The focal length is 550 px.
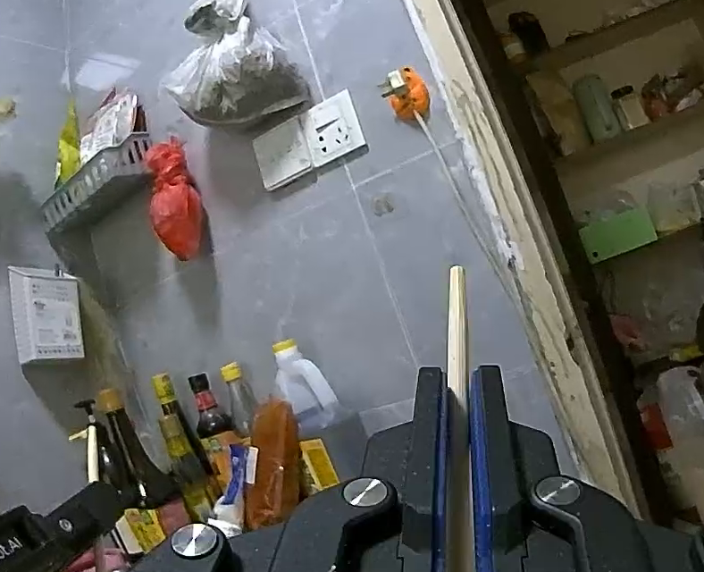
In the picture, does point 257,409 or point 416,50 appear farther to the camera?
point 257,409

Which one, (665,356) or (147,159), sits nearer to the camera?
(147,159)

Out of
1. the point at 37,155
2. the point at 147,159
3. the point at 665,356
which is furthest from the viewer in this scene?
the point at 665,356

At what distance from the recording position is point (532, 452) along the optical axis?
9.0 cm

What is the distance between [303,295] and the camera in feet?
2.614

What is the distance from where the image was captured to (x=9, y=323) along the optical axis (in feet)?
2.664

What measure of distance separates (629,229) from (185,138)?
138.7cm

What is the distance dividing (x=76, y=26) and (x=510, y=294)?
3.549 ft

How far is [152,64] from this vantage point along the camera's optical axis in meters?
0.911

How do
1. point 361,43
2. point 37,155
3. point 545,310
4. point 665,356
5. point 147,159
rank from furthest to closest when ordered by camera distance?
point 665,356
point 37,155
point 147,159
point 361,43
point 545,310

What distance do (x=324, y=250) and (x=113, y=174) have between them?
376 millimetres

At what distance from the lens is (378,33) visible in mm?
707

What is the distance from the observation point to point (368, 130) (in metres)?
0.725

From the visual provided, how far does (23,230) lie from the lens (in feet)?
2.908

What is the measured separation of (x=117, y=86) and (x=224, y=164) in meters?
0.347

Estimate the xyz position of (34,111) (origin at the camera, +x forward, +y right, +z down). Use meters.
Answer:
(0.960, -0.674, -0.336)

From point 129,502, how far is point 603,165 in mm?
1801

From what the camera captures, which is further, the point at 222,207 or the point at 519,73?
the point at 519,73

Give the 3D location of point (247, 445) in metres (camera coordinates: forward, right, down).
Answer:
(0.773, -0.157, 0.232)

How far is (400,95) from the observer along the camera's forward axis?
675 mm

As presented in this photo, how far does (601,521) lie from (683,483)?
1.654 meters

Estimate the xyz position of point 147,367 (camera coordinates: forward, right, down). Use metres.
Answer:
(0.972, -0.384, 0.154)

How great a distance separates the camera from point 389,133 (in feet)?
2.337
